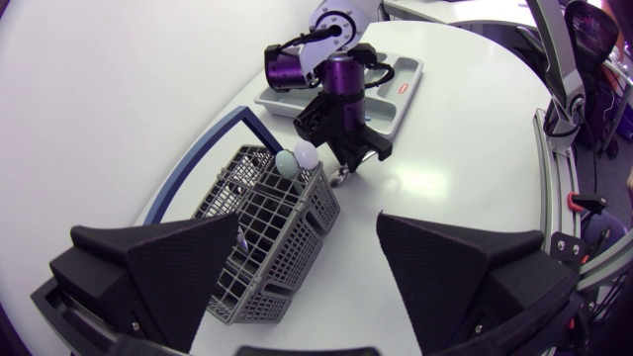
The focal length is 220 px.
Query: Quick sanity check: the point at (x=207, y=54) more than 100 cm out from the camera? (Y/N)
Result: N
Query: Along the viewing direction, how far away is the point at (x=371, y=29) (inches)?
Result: 30 in
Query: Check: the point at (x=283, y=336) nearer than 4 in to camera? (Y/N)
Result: N
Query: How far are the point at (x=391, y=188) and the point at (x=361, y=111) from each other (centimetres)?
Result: 13 cm
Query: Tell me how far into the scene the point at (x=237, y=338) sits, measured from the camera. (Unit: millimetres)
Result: 256 mm
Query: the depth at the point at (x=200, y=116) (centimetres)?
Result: 66 cm
